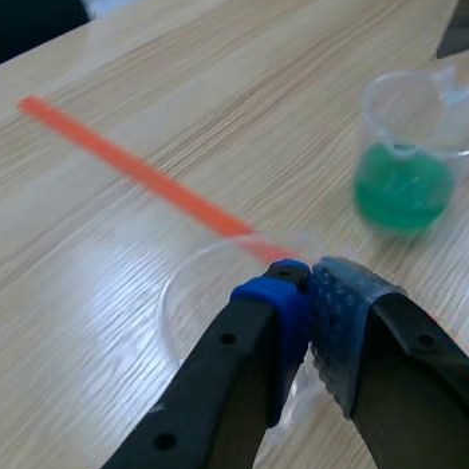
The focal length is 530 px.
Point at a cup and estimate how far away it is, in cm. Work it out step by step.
Pixel: (428, 125)
Opposite edges: (419, 231), (433, 73)
Apparent size = √((433 − 419)² + (231 − 73)²) = 159 px
True size ≈ 11.5 cm
Distance = focal length × true size / apparent size = 530 × 11.5 / 159 = 38.3 cm
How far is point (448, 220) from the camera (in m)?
0.416
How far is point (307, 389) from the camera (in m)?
0.318
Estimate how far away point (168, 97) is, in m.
0.491
